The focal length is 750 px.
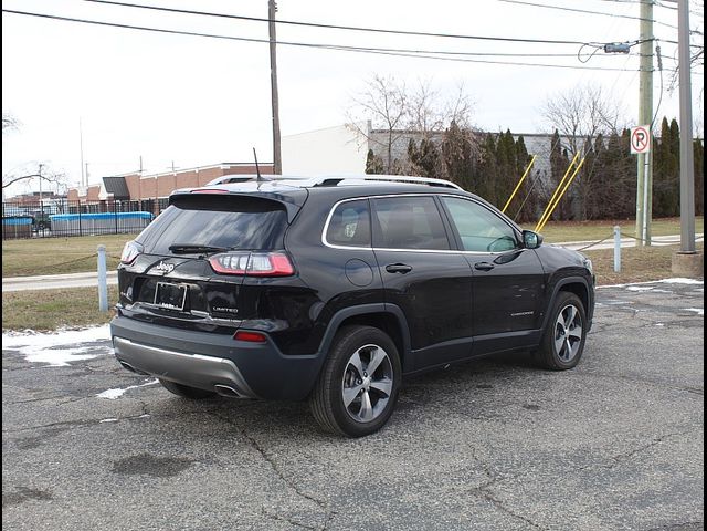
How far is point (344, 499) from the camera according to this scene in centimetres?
404

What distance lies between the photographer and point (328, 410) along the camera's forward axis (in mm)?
4883

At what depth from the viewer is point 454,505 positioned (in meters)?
3.98

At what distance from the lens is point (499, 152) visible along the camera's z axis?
38.8m

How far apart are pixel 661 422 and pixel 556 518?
2.02m

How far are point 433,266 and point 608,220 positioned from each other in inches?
1484

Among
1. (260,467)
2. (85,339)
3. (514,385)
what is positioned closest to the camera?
(260,467)

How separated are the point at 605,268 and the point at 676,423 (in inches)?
439

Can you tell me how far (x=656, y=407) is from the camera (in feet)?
19.1

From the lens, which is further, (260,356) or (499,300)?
(499,300)

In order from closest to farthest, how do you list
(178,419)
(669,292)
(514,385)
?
(178,419)
(514,385)
(669,292)

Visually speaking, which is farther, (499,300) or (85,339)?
(85,339)

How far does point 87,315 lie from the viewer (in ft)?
33.3

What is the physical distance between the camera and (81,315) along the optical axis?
33.2 ft

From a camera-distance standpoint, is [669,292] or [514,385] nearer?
[514,385]

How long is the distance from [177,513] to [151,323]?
5.21 feet

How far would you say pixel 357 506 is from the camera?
395 centimetres

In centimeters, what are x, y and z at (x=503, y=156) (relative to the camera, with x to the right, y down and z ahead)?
(777, -565, 3875)

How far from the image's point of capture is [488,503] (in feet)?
13.1

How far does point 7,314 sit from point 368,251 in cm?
683

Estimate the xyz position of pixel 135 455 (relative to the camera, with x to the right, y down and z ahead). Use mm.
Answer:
(-1377, 1195, 4711)

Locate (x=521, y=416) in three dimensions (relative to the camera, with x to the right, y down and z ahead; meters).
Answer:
(1.25, 1.12, 5.55)

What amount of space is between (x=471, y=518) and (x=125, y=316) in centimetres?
284
